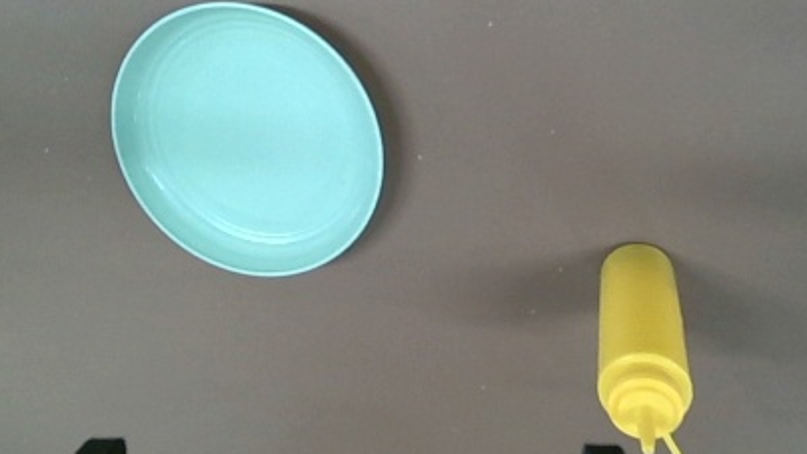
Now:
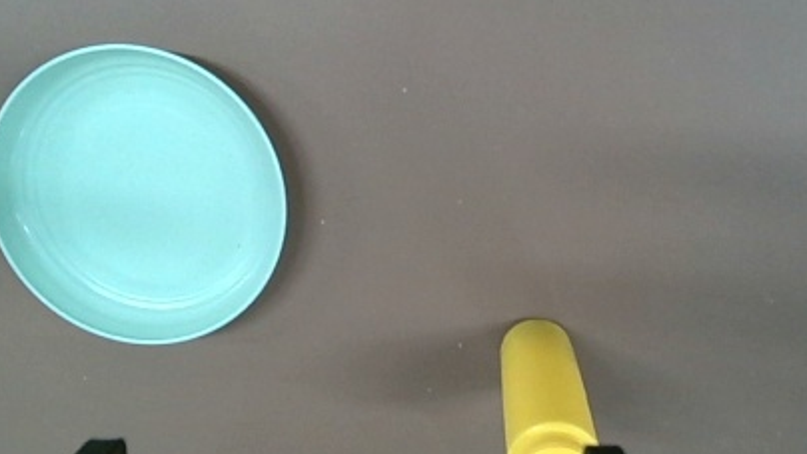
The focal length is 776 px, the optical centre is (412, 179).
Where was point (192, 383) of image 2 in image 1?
[312, 308]
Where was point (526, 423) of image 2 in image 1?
[616, 352]
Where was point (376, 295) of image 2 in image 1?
[476, 224]
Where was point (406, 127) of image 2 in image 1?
[494, 60]
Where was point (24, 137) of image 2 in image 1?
[143, 93]
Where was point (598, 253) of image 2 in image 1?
[697, 176]
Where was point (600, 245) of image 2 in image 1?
[699, 168]
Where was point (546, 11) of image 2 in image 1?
out of view
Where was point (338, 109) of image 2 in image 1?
[426, 47]
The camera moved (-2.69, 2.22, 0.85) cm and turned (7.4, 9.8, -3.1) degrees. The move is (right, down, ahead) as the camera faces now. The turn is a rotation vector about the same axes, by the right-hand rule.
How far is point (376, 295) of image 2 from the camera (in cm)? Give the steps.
Match in image 1: (476, 224)
Lens distortion: small
Corrected for the turn = (476, 224) rotated by (-7.4, -9.8, 3.1) degrees = (337, 326)
Shift in x = 337 - 376 = -39 px
Pixels from centre = 337 - 412 = -75 px
Depth = (focal length · move right - pixels from centre · move ahead) / shift = (776 · (-2.69) - (-75) · 0.85) / (-39) = (-2087.44 - (-63.75)) / (-39) = -2023.69 / (-39) = 51.9 cm
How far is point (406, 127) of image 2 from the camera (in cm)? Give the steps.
Match in image 1: (494, 60)
Lens distortion: small
Corrected for the turn = (494, 60) rotated by (-7.4, -9.8, 3.1) degrees = (364, 163)
Shift in x = 364 - 406 = -42 px
Pixels from centre = 364 - 412 = -48 px
Depth = (focal length · move right - pixels from centre · move ahead) / shift = (776 · (-2.69) - (-48) · 0.85) / (-42) = (-2087.44 - (-40.8)) / (-42) = -2046.64 / (-42) = 48.7 cm
